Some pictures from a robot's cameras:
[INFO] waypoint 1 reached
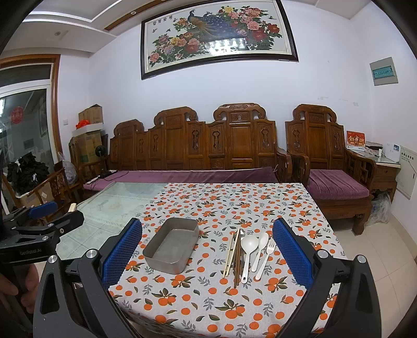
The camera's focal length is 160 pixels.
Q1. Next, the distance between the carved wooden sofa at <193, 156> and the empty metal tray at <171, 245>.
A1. In the real scene, the carved wooden sofa at <193, 156> and the empty metal tray at <171, 245> are separated by 1.25 meters, point to point.

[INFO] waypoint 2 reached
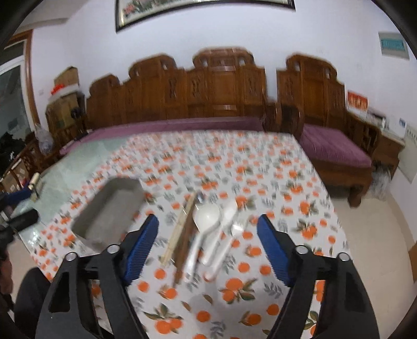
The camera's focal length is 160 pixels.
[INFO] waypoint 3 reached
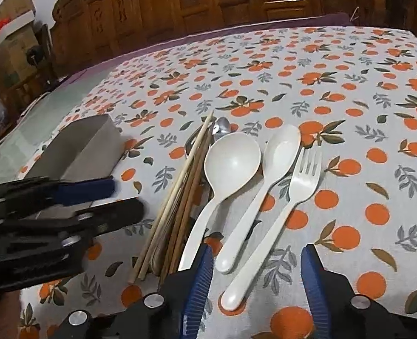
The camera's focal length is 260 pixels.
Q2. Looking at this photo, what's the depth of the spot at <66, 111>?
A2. In this image, the depth of the spot at <66, 111> is roughly 0.66 meters.

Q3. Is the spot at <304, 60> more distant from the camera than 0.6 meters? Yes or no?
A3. No

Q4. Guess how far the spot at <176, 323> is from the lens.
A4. The spot at <176, 323> is at a depth of 0.07 meters.

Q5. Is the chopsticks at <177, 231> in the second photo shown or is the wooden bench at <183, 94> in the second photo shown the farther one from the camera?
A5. Checking the chopsticks at <177, 231> in the second photo shown against the wooden bench at <183, 94> in the second photo shown, the farther from the camera turns out to be the wooden bench.

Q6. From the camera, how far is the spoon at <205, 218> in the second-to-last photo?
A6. The camera is separated from the spoon at <205, 218> in the second-to-last photo by 0.33 meters.

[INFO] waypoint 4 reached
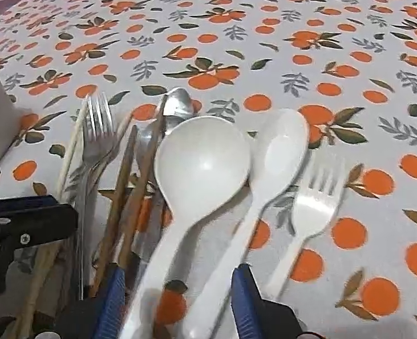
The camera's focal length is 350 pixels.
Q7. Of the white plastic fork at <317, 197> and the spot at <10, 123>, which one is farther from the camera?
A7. Of the spot at <10, 123> and the white plastic fork at <317, 197>, the camera is farther from the spot at <10, 123>.

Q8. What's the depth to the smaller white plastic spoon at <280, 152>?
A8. Seen from the camera, the smaller white plastic spoon at <280, 152> lies at a depth of 0.21 meters.

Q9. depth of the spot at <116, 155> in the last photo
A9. From the lens, the spot at <116, 155> in the last photo is about 0.24 meters away.

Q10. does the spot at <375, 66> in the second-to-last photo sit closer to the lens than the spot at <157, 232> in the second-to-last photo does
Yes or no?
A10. No

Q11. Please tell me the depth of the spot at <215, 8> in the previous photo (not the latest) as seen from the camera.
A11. Relative to the camera, the spot at <215, 8> in the previous photo (not the latest) sits at a depth of 1.18 meters.

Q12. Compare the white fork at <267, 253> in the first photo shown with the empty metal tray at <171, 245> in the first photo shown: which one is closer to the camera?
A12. Weighing the white fork at <267, 253> in the first photo shown against the empty metal tray at <171, 245> in the first photo shown for camera distance, the nearer is the white fork.

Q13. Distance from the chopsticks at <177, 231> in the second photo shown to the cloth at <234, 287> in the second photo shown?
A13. The vector from the cloth at <234, 287> in the second photo shown to the chopsticks at <177, 231> in the second photo shown has a length of 0.16 meters.

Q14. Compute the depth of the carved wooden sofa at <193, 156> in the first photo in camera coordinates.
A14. Relative to the camera, the carved wooden sofa at <193, 156> in the first photo sits at a depth of 1.66 meters.

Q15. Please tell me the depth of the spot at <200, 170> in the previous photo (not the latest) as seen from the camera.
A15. The spot at <200, 170> in the previous photo (not the latest) lies at roughly 0.26 meters from the camera.

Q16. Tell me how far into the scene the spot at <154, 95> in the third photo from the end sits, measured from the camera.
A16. The spot at <154, 95> in the third photo from the end lies at roughly 1.35 meters from the camera.

